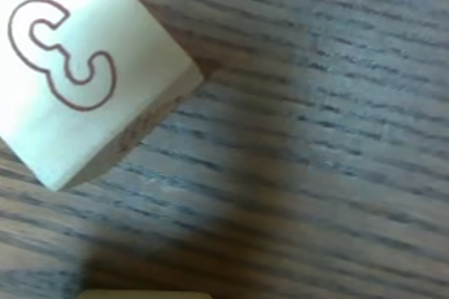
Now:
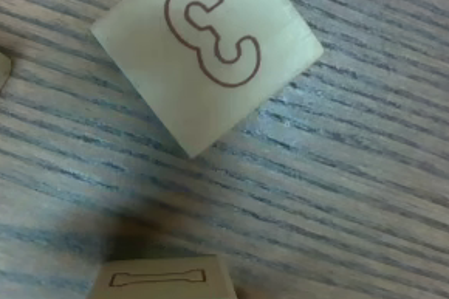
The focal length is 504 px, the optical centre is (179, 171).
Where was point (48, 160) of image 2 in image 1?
out of view
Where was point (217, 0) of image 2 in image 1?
[63, 15]
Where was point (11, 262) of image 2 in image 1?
out of view
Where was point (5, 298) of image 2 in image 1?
out of view
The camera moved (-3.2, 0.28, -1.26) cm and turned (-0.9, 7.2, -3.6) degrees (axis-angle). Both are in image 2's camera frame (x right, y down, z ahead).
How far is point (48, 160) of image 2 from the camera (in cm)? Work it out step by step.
Same point in image 1: out of view, so can't triangulate
Depth ≈ 11.8 cm
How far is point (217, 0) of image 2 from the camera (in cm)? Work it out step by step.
Same point in image 1: (63, 15)
Lens distortion: small
Corrected for the turn = (63, 15) rotated by (0.9, -7.2, 3.6) degrees = (4, -9)
Shift in x = 4 - 217 = -213 px
Pixels from centre = 4 - 179 = -175 px
Depth = (focal length × move right - pixels from centre × move ahead) / shift = (504 × (-3.2) - (-175) × (-1.26)) / (-213) = (-1612.8 - 220.5) / (-213) = -1833.3 / (-213) = 8.6 cm
